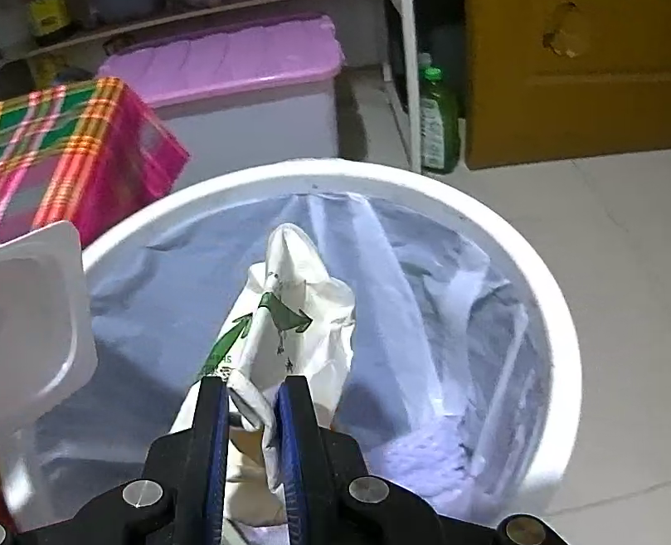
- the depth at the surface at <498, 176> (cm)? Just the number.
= 110.5
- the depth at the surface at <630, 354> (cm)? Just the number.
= 75.3
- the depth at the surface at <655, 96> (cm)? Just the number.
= 102.8
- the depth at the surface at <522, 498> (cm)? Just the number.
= 14.1
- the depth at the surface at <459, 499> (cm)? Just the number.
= 25.1
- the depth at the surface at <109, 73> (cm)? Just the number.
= 97.8
